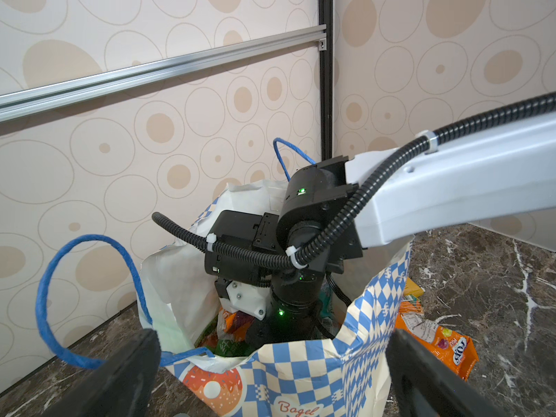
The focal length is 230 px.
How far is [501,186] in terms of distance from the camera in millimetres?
153

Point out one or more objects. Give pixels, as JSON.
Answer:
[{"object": "blue cord handle", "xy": [43, 295]}]

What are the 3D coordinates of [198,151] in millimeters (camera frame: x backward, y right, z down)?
(-579, -198, -133)

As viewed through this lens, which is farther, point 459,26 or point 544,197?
point 459,26

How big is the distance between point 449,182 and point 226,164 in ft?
1.841

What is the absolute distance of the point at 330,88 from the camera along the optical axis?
782 mm

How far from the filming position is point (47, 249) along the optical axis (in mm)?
434

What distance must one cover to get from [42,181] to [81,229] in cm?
10.5

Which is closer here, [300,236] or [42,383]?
[300,236]

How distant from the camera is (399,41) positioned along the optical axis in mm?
599

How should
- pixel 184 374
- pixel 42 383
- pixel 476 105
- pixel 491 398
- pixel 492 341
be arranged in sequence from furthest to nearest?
pixel 476 105 → pixel 42 383 → pixel 492 341 → pixel 491 398 → pixel 184 374

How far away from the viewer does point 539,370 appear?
0.354 metres

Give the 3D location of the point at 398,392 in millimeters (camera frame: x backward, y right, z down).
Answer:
(-88, 45, 65)

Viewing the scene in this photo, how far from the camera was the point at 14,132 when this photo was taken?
1.169 ft

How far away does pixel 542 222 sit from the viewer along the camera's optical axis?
554 millimetres

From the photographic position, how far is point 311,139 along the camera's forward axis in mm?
855

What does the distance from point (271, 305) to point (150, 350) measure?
0.197m
